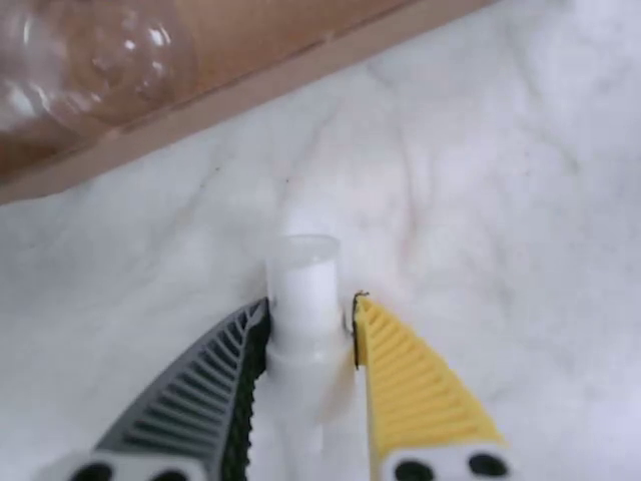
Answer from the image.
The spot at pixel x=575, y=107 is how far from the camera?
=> roughly 5.7 inches
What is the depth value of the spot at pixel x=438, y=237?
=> roughly 5.7 inches
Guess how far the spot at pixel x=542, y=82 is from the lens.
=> roughly 5.7 inches
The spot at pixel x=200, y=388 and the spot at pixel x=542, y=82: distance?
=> roughly 5.3 inches
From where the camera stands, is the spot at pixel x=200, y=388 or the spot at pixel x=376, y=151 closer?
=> the spot at pixel x=200, y=388
